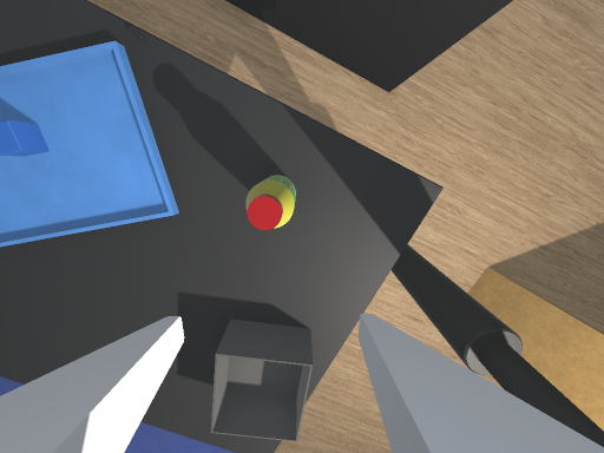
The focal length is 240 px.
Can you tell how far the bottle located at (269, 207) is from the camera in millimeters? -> About 206 mm
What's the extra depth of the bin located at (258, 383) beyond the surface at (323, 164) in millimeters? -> About 97 mm
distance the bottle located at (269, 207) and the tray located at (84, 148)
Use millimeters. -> About 278 mm
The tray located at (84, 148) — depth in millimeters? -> About 303 mm
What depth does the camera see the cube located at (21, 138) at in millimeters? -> About 275 mm
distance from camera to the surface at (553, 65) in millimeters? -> About 898 mm
